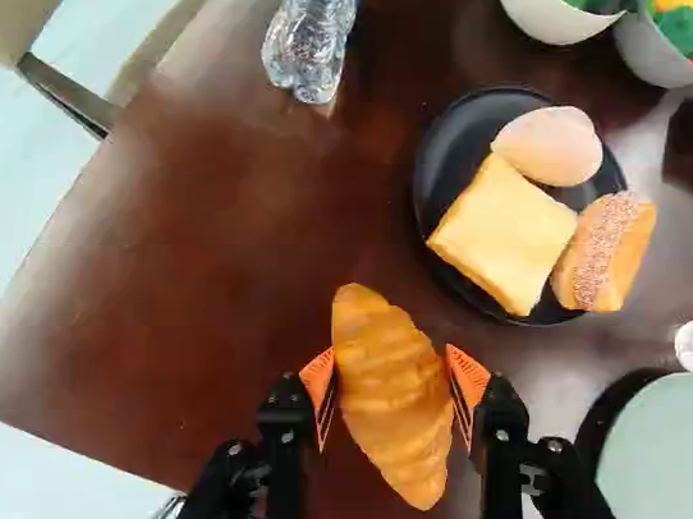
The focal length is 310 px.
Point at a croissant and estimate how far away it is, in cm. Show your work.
Pixel: (400, 407)
Opposite edges: (341, 402), (447, 389)
Size in pixels = √((447 − 341)² + (402 − 389)²) = 107 px
Physical size ≈ 5.9 cm
Distance = focal length × physical size ÷ size in pixels = 310 × 5.9 ÷ 107 = 17.1 cm
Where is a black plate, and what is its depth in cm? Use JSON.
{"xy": [435, 184], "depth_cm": 29.8}
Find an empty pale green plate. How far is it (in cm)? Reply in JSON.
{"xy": [684, 478], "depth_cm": 32.6}
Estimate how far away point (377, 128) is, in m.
0.30
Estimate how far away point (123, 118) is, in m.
0.25
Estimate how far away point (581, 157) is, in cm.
29.0
